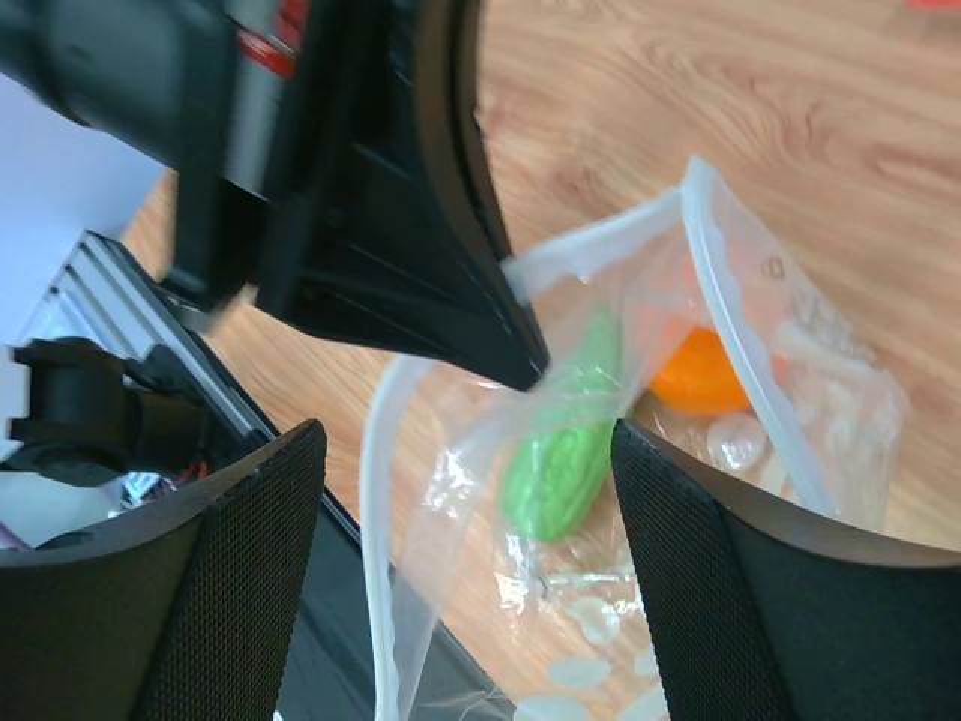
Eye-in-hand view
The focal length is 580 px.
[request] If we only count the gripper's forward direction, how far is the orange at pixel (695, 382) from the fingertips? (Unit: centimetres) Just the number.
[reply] 8.8
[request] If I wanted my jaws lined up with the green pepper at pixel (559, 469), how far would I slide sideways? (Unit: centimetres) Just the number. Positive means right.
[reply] 4.5
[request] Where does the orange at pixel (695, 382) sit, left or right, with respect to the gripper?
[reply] right
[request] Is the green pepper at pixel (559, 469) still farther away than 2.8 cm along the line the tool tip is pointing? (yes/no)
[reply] yes
